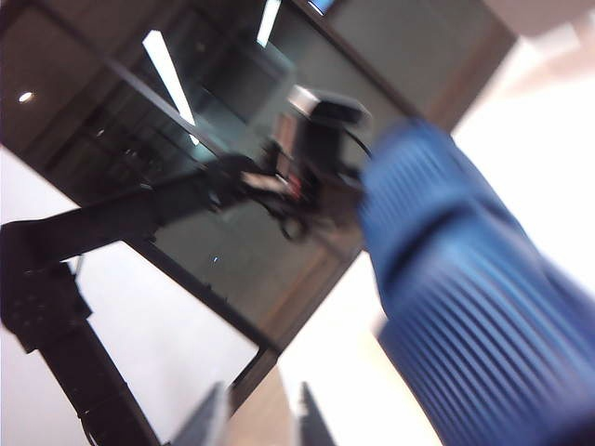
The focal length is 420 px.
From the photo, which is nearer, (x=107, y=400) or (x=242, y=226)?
(x=107, y=400)

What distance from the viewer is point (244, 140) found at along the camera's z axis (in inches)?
112.99

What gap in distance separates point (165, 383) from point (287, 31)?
8.232 ft

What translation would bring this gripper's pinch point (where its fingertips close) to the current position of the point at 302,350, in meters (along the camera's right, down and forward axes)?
(0.009, 0.191, 0.651)

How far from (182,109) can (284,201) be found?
2.61 m

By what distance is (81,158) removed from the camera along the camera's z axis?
2656 millimetres

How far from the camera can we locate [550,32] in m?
0.68

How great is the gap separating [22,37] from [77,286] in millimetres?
2724

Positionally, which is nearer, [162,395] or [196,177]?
[196,177]

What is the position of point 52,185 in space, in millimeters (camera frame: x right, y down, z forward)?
(-602, -87, 1023)

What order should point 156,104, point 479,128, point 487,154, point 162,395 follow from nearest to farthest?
point 487,154 < point 479,128 < point 162,395 < point 156,104

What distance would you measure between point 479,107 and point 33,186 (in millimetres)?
1018

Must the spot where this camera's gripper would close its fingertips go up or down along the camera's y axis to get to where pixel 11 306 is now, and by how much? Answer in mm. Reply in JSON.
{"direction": "down", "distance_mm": 47}

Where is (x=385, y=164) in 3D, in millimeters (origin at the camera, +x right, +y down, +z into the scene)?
(67, -46, 341)

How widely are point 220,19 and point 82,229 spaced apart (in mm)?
2730

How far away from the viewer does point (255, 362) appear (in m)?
1.09

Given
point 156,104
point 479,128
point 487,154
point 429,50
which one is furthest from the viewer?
point 429,50

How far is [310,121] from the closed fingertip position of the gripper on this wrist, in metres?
0.35

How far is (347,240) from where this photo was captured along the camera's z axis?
297.4 cm

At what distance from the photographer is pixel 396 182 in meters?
0.32

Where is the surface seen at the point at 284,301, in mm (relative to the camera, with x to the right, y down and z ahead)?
(-123, 551, 2911)

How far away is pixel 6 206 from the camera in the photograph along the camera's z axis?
39.24 inches

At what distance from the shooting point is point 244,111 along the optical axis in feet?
9.48

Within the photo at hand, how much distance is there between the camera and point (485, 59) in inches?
120.26

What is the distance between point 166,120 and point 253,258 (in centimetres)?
106.1

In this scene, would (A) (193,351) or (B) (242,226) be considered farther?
(B) (242,226)

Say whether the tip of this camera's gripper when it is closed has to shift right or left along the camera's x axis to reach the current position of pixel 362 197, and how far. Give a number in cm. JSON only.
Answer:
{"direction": "right", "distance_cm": 6.0}
